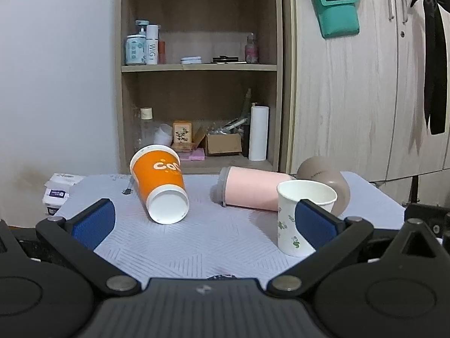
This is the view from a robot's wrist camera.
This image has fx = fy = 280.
The orange paper cup is approximately 68 millimeters in width.
From the lens, the orange paper cup is about 418 millimeters away.
